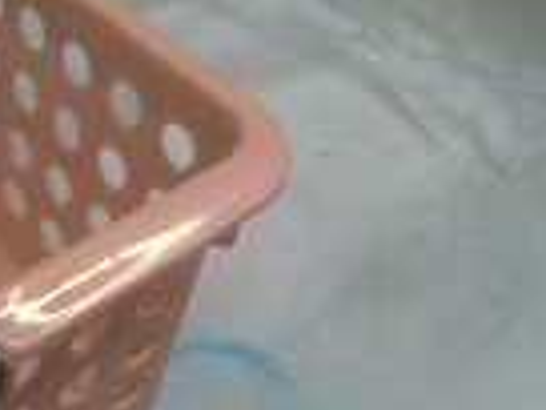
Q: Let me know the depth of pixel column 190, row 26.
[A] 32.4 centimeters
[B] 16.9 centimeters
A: [A] 32.4 centimeters
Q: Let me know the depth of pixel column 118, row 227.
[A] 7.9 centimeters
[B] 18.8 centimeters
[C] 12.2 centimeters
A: [C] 12.2 centimeters
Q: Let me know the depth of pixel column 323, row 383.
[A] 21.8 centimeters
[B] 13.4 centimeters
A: [A] 21.8 centimeters
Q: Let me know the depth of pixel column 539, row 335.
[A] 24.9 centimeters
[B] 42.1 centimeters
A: [A] 24.9 centimeters
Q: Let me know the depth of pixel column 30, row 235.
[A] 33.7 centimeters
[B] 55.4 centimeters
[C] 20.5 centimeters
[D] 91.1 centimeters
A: [C] 20.5 centimeters
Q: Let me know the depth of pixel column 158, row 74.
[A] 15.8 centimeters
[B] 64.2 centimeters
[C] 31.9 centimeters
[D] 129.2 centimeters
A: [A] 15.8 centimeters
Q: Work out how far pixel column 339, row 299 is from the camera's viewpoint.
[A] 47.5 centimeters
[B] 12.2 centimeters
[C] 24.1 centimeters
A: [C] 24.1 centimeters
